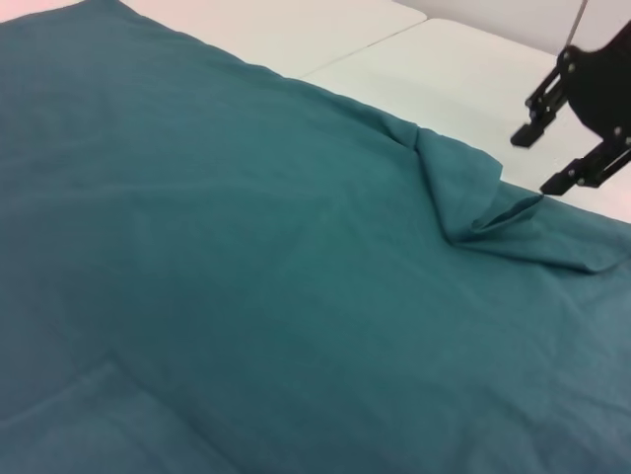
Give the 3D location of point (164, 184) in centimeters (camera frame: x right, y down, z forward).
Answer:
(-10.7, -4.1, 44.4)

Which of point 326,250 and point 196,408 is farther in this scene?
point 326,250

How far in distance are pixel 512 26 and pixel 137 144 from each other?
560 millimetres

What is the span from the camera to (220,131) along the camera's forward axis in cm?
51.4

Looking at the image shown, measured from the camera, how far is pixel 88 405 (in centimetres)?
29.2

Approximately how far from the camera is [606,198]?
0.509 meters

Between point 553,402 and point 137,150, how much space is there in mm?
344

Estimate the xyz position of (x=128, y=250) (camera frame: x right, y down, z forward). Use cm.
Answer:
(-11.5, 0.6, 38.3)

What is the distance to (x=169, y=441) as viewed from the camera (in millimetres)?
282

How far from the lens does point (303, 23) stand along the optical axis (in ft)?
2.468

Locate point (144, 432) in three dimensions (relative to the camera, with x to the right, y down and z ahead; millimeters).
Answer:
(-77, 90, 285)

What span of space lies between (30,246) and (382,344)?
0.733 feet

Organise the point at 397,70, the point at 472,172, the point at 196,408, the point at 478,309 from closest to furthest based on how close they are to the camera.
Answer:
the point at 196,408 < the point at 478,309 < the point at 472,172 < the point at 397,70

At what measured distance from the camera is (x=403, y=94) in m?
0.625

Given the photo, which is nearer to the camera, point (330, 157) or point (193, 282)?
point (193, 282)

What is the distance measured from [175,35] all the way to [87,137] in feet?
0.776

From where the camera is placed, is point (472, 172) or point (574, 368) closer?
point (574, 368)

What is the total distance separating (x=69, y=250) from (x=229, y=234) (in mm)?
100

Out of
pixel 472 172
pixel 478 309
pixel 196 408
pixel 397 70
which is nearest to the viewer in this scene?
pixel 196 408

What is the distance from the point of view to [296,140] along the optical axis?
0.517m

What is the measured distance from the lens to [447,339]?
35.5 cm

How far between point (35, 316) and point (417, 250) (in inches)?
9.60

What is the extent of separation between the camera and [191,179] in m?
0.453
